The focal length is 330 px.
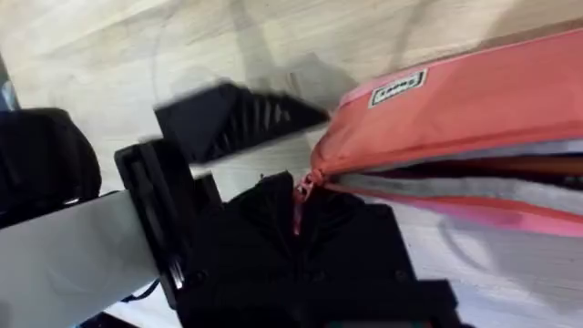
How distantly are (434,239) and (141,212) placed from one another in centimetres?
21.8

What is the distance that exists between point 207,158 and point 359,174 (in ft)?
0.310

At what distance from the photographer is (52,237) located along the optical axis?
0.154 m

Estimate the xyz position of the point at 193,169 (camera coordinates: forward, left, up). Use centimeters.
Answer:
(40.0, 12.2, -1.3)

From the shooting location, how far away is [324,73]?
0.900 ft

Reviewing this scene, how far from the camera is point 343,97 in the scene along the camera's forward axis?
0.890ft

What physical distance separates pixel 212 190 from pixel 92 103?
13.78 inches

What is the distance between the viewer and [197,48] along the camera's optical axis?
1.112 ft

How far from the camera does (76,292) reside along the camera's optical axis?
156 mm

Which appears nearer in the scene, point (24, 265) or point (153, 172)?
point (24, 265)

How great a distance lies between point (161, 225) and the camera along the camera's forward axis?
195 mm

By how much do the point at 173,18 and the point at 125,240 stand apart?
0.817ft

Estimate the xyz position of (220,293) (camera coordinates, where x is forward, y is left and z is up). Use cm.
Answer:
(10.0, 2.2, -4.0)

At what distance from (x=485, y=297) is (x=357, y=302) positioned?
0.221 meters

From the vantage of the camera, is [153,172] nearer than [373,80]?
Yes

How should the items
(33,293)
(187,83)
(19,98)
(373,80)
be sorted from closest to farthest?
(33,293) < (373,80) < (187,83) < (19,98)

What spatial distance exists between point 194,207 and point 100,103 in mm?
342

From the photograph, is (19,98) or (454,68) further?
(19,98)

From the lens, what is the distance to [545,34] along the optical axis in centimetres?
19.5

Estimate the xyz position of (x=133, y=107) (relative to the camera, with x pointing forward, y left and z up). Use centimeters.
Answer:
(42.6, 20.7, 6.6)

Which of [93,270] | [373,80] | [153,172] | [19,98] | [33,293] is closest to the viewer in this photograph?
[33,293]

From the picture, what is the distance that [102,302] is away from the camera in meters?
0.165

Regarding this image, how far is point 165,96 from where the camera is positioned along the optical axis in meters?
0.387
